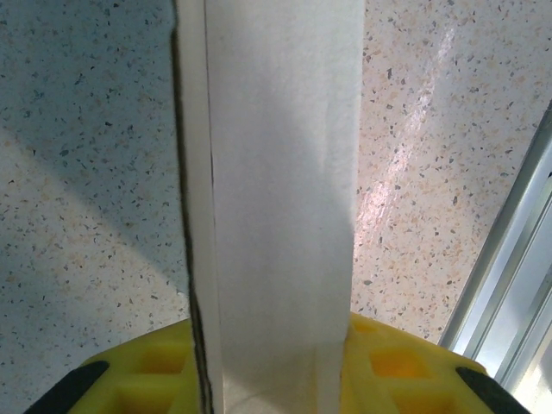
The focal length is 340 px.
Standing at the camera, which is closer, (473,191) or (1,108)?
(1,108)

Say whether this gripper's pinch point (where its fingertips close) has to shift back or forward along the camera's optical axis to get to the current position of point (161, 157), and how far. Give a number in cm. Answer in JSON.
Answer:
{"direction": "forward", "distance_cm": 9.4}

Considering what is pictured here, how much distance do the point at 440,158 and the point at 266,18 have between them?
0.564 feet

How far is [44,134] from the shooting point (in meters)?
0.180

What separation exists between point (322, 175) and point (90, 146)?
0.165 m

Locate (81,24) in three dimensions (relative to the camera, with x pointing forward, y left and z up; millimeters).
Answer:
(170, 100, 93)

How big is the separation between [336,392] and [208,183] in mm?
55

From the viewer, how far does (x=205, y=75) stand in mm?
56

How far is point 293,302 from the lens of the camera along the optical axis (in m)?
0.068

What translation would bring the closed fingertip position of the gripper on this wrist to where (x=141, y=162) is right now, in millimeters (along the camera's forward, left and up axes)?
(94, 76, 59)

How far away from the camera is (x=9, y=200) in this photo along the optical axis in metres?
0.186

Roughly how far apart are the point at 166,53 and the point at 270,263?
15.4 cm

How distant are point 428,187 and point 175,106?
15.3 cm

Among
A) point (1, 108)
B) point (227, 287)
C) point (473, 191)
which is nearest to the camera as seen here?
point (227, 287)

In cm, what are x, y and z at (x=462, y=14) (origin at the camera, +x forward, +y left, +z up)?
(18.1, -10.2, 10.5)

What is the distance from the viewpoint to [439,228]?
0.675 ft

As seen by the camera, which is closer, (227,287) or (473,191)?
(227,287)

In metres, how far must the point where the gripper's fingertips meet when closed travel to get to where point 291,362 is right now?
0.022

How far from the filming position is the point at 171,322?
0.682 ft

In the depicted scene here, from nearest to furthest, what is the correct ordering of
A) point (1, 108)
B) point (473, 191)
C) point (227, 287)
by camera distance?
point (227, 287) < point (1, 108) < point (473, 191)

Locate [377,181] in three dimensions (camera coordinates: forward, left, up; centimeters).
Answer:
(19.7, -6.0, 1.5)

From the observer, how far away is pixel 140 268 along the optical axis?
0.199m

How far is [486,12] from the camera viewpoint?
0.594 feet

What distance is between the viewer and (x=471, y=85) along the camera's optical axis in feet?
0.619

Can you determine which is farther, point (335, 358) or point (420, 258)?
point (420, 258)

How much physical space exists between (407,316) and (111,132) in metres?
0.211

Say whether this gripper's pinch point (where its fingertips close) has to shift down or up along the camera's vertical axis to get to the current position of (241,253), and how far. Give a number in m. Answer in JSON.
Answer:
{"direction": "up", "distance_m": 0.025}
